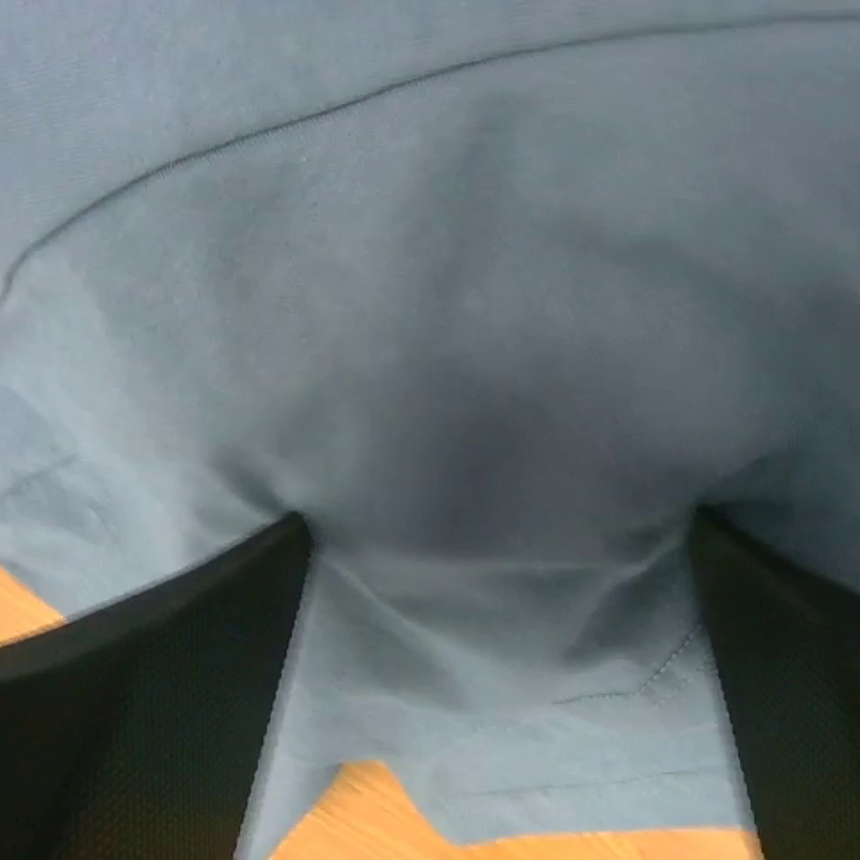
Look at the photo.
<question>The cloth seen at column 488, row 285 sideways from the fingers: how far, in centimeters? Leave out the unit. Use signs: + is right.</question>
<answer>-0.1</answer>
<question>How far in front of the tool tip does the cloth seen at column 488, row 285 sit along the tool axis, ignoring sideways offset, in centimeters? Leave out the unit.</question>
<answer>2.7</answer>
